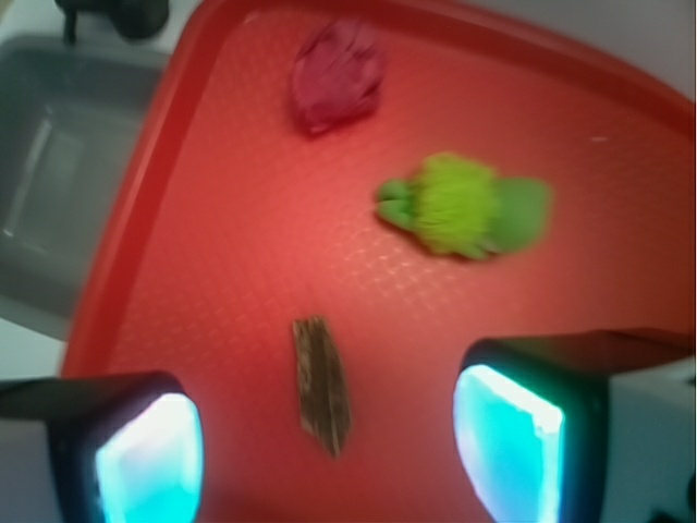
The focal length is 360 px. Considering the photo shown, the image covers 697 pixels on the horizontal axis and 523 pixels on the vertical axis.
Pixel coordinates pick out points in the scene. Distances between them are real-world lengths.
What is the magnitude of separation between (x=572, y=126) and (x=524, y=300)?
0.10 metres

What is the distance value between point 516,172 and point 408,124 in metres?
0.06

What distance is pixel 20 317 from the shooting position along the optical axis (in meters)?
0.19

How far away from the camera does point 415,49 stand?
0.19 metres

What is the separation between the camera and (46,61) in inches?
8.06

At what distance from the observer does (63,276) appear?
19.1 centimetres

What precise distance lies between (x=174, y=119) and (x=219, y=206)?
53mm

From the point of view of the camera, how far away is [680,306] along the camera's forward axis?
0.571 feet

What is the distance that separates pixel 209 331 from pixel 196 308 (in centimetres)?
1.4

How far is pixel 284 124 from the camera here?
0.19 meters

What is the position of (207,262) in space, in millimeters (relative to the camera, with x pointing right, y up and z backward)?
(-64, 2, -186)

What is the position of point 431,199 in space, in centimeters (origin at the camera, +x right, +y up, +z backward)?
(4.3, 2.9, -15.4)

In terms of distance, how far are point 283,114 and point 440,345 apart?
146 mm

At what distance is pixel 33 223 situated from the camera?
0.642ft

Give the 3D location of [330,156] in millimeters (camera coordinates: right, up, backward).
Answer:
(0, 58, -189)

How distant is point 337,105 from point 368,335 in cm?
11.4

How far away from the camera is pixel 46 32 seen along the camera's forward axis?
0.21 meters

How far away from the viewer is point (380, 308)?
180mm
